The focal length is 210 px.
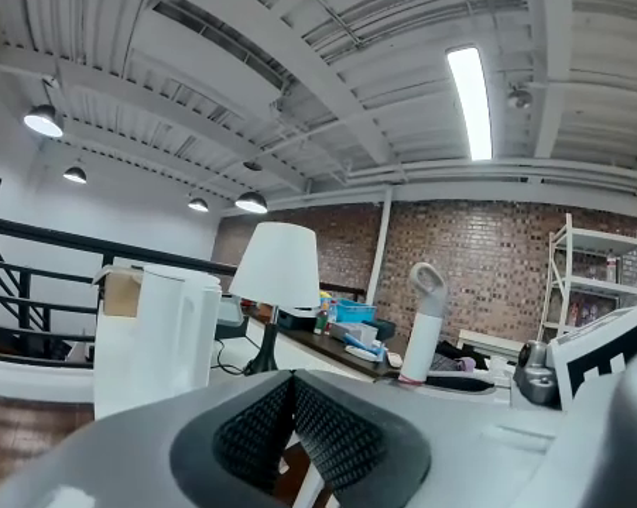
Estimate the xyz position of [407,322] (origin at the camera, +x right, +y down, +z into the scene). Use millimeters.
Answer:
(1199, 890, 2689)

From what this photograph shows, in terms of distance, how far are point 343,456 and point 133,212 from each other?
549.4 cm

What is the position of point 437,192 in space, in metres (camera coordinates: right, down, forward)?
(1.656, -0.861, 2.802)

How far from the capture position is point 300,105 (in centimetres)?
226.4

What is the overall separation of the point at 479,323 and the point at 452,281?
601 mm

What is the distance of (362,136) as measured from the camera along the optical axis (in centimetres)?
228.7

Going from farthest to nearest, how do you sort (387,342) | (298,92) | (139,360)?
1. (298,92)
2. (387,342)
3. (139,360)

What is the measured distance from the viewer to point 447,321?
2406mm

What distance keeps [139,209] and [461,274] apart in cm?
599.5

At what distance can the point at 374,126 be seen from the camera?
2403 mm

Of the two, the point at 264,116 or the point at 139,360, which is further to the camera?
the point at 264,116

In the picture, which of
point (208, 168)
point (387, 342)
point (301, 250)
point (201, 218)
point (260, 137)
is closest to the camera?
point (301, 250)

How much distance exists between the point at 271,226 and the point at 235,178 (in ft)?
15.662

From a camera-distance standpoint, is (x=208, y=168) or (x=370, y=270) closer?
(x=370, y=270)

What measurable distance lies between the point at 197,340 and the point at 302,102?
273.2 centimetres

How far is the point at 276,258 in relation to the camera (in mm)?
417

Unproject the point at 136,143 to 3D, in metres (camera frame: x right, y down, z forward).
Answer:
(-3.337, -2.203, 2.938)

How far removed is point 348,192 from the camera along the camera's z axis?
11.722 ft

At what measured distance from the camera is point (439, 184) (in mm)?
2795

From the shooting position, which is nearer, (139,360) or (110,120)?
(139,360)

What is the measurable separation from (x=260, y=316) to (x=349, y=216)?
9.385 ft

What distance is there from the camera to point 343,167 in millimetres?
3188

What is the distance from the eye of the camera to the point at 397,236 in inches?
119.88
